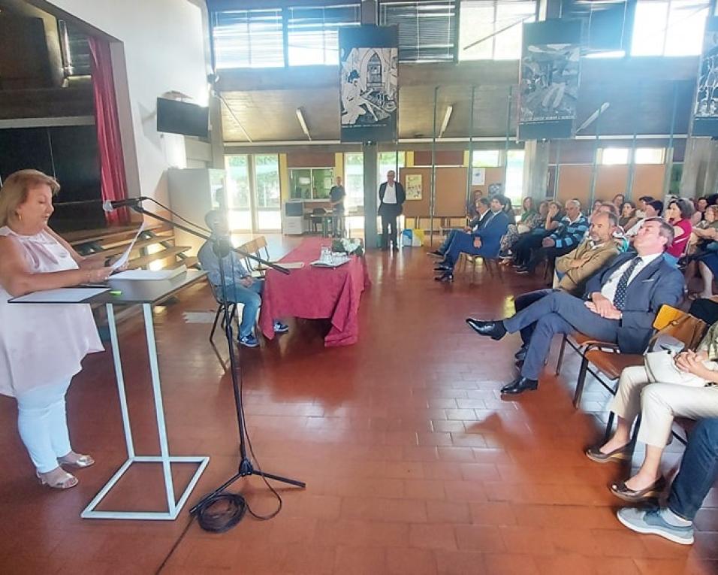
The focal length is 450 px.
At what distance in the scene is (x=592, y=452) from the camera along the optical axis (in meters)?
2.32

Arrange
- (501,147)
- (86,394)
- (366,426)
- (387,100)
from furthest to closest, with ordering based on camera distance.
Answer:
1. (501,147)
2. (387,100)
3. (86,394)
4. (366,426)

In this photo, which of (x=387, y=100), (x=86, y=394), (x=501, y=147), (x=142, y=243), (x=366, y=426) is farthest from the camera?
(x=501, y=147)

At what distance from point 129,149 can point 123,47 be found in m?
1.21

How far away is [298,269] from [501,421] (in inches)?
77.9

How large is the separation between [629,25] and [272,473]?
32.0 ft

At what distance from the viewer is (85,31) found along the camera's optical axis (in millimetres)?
5203

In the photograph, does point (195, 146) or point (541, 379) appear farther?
point (195, 146)

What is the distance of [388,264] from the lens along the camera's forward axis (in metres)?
7.50

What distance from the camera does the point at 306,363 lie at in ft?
11.6

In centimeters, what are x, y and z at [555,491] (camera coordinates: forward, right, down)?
(206, 89, 93)

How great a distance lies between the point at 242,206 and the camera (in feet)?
41.5

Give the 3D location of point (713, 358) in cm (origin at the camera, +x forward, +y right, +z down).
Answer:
(180, 140, 28)

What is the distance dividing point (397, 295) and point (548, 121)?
426 centimetres

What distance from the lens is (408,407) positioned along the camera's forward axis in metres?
2.84

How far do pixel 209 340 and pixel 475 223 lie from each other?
4.90m

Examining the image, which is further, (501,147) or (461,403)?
(501,147)

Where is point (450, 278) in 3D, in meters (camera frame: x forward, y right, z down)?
(6.31, 1.27, -0.13)

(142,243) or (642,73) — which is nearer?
(142,243)

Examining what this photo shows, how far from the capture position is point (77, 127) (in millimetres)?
6391

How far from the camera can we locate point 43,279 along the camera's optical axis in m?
1.70

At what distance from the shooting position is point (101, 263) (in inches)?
77.9

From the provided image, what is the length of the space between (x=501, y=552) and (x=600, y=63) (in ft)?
30.0
